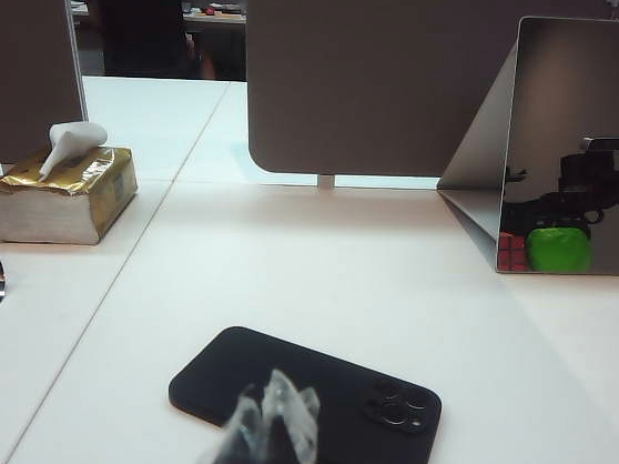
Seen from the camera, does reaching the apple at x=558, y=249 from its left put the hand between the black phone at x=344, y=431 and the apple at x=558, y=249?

yes

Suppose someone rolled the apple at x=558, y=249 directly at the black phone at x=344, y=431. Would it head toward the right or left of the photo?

left

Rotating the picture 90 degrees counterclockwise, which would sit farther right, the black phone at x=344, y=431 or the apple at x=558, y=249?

the black phone

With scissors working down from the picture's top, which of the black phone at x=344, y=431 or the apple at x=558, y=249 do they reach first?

the apple

